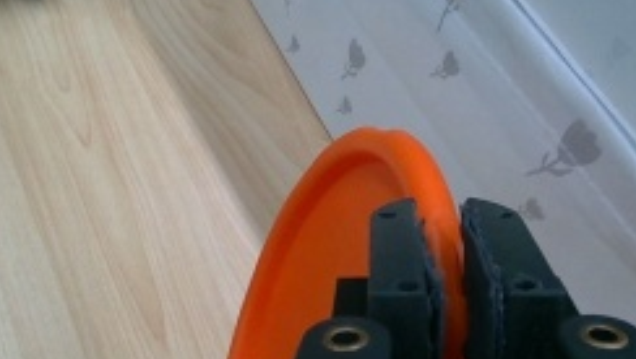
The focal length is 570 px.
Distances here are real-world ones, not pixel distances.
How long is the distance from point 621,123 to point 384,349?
19.97 inches

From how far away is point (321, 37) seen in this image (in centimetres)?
38.7

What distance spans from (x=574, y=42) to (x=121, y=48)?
397mm

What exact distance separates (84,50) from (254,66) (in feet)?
0.390

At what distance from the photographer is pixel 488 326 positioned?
7.9 cm

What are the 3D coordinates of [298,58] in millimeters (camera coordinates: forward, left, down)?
(432, 13, -90)

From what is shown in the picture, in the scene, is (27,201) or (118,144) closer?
(27,201)

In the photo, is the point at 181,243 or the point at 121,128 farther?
the point at 121,128

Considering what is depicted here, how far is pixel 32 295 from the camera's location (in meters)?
0.333

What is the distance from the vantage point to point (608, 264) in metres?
0.219

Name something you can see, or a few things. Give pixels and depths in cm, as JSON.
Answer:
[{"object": "orange plate", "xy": [301, 271], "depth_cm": 22.5}]

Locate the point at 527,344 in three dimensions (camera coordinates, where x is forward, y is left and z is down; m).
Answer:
(0.075, -0.029, 0.023)

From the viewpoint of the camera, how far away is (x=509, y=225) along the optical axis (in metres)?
0.102

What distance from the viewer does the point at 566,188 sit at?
22.8 centimetres

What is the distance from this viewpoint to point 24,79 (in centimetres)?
41.3

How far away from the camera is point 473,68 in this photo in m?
0.258

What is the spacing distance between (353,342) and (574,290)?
7.95 inches
